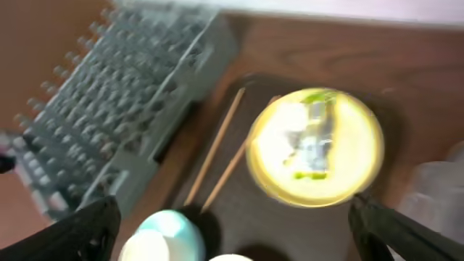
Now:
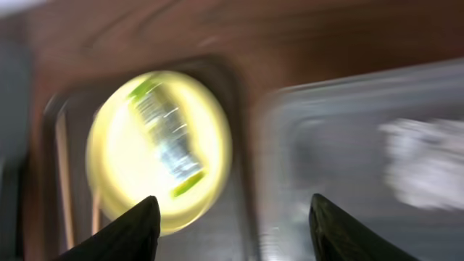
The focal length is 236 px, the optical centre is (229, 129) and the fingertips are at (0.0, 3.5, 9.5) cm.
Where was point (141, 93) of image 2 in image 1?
[317, 99]
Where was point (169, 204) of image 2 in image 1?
[286, 181]
